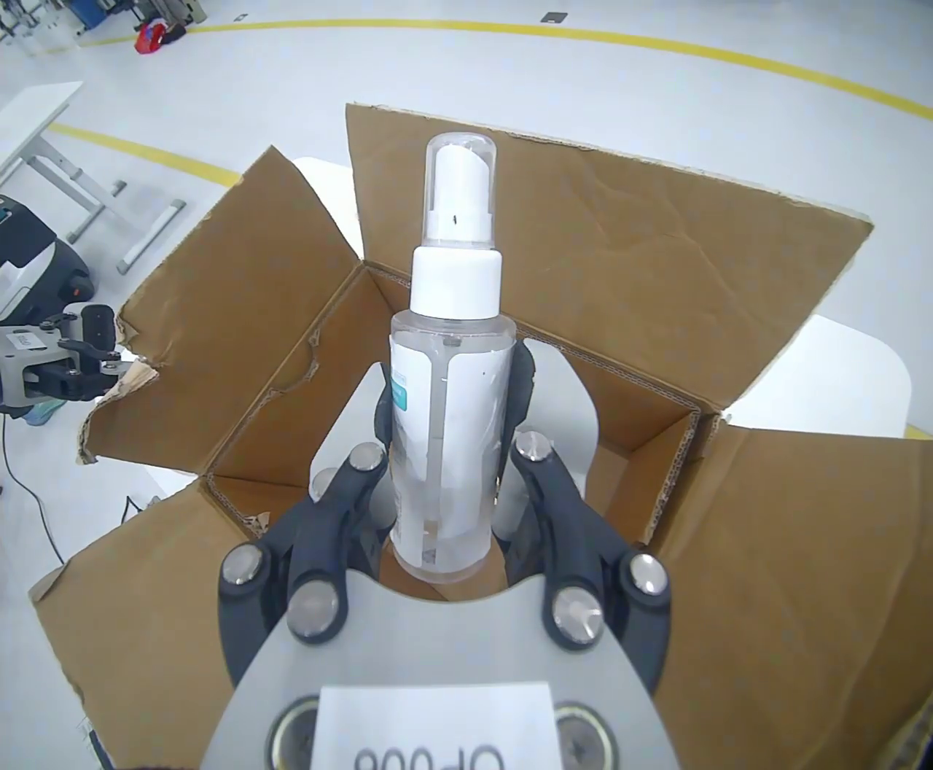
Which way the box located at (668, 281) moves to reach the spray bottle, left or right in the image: left.
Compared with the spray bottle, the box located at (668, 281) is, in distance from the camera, farther.
